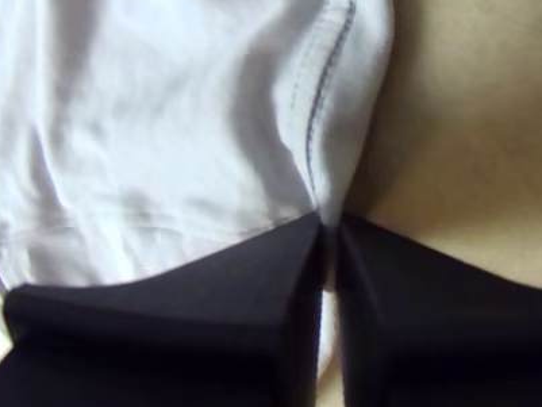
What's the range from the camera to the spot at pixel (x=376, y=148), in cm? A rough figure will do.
10

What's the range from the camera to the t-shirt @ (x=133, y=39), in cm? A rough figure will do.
12

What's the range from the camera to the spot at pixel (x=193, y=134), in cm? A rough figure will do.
12

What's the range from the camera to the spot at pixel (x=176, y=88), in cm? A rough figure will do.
12

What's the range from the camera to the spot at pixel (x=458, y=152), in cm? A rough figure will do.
10

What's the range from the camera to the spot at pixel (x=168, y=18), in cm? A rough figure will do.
11

